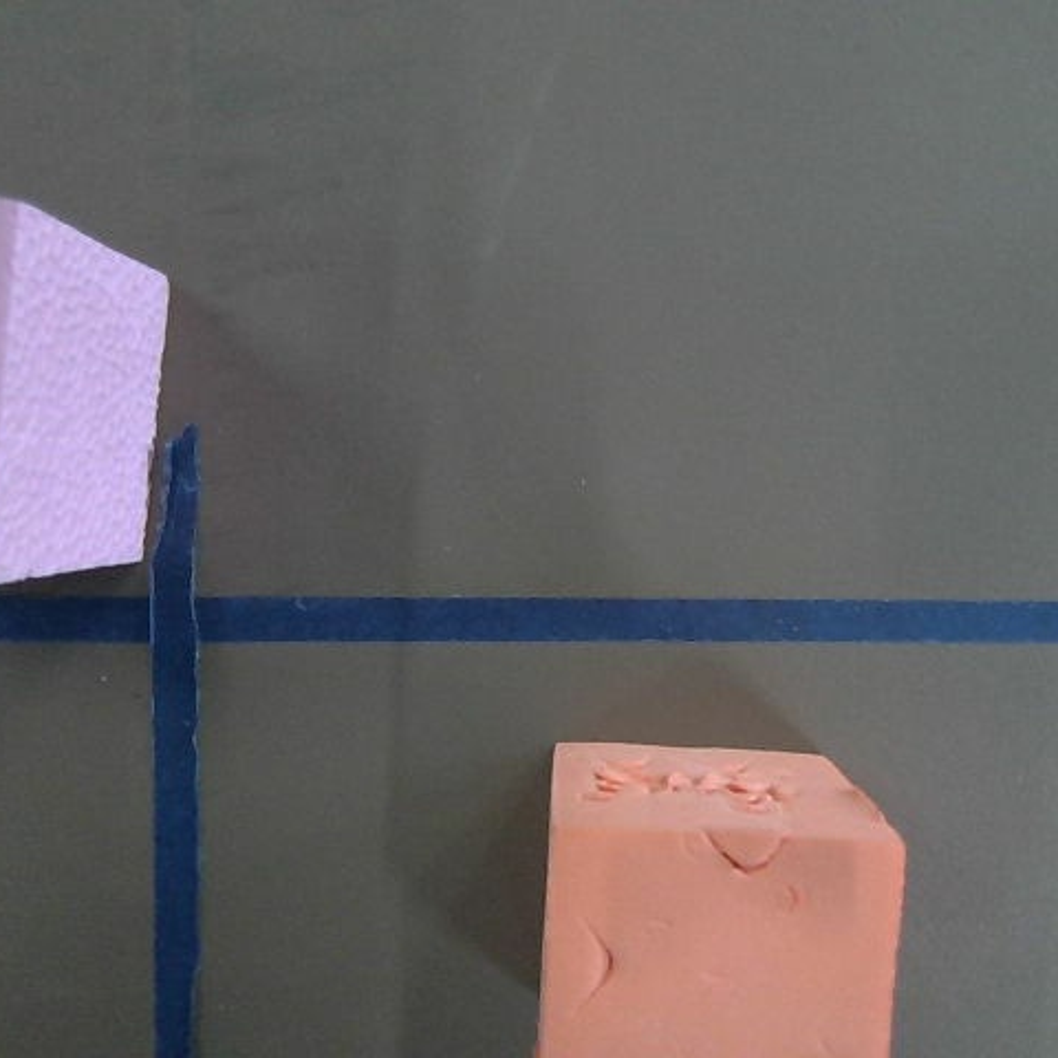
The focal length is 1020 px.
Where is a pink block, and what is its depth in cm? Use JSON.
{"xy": [67, 314], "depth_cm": 17.2}
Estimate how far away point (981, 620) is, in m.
0.24
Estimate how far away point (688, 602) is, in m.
0.23
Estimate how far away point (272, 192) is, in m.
0.22
